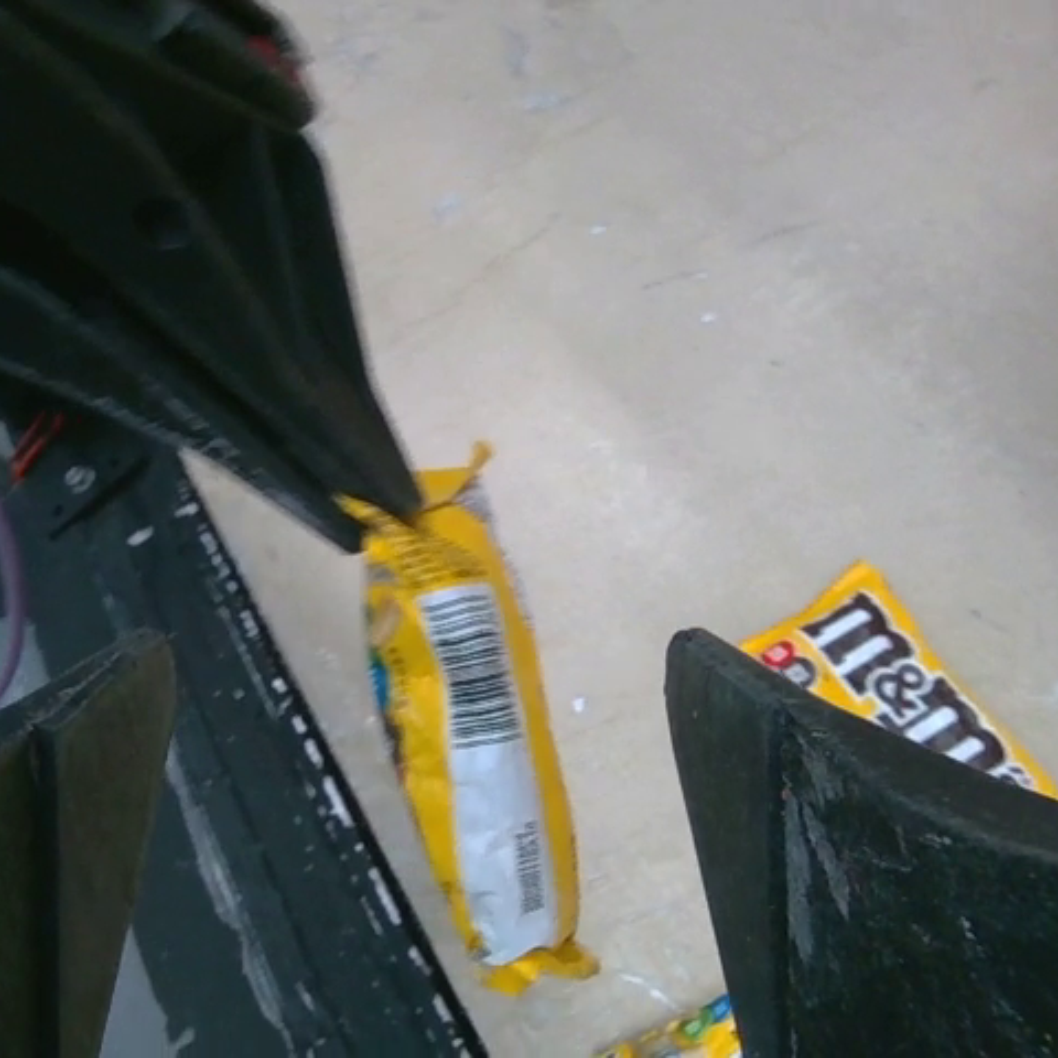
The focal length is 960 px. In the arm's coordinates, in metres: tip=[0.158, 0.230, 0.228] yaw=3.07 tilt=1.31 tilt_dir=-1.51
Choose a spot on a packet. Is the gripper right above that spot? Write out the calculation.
Packet: pixel (448, 616)
Spot straight below the gripper: (508, 692)
Error right in the image: about -0.008 m
Error up in the image: about 0.013 m
Image right, in the arm's axes = (cos(yaw), sin(yaw)) = (cos(3.07), sin(3.07)) = (-0.997, 0.072)
Image up, in the arm's axes = (-sin(yaw), cos(yaw)) = (-0.072, -0.997)
Move = error right * image right + error up * image up = -0.008 * (-0.997, 0.072) + 0.013 * (-0.072, -0.997) = (0.007, -0.014) m
New position = tip + move = (0.158, 0.230) + (0.007, -0.014) = (0.165, 0.216) m
Length of the move = sqrt(0.007^2 + (-0.014)^2) = 0.016 m
Lined up (within 0.02 m)? 0.016 < 0.02, so yes
